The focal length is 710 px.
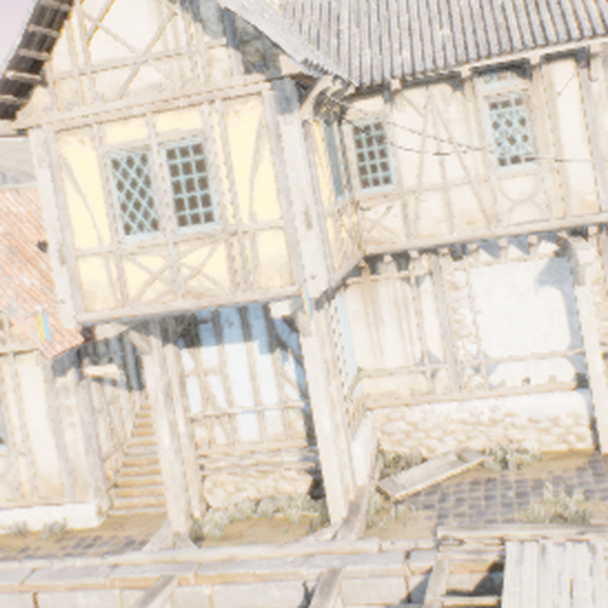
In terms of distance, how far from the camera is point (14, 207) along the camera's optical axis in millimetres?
14780

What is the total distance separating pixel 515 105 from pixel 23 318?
29.7ft

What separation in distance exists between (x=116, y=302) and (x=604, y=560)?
743 centimetres

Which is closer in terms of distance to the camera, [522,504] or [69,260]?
[69,260]

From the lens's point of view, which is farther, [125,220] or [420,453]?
[420,453]

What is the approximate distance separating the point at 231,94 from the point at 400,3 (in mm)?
4790

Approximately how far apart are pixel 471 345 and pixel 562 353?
161 centimetres

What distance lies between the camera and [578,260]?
432 inches

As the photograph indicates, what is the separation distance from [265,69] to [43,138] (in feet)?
11.9

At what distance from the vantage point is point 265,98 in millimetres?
9505

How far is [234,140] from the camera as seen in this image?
9.81 meters

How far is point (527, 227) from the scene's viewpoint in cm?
1202

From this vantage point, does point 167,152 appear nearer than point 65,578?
Yes

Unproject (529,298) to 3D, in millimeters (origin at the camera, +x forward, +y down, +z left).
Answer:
(12928, -185, -4108)

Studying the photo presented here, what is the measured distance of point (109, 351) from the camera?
14.7 m

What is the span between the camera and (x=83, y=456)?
13862mm

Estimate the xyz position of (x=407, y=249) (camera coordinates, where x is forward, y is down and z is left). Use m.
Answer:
(12.79, -1.06, -1.88)

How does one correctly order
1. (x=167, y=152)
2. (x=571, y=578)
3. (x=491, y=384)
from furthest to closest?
(x=491, y=384) → (x=167, y=152) → (x=571, y=578)

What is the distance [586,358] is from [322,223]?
18.3 ft

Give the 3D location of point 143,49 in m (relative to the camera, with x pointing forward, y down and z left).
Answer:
(9.79, -3.67, 2.31)

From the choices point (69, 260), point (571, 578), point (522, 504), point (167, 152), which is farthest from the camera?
point (522, 504)

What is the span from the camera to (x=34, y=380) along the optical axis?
13.8m

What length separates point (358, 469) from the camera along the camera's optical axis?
12.7m
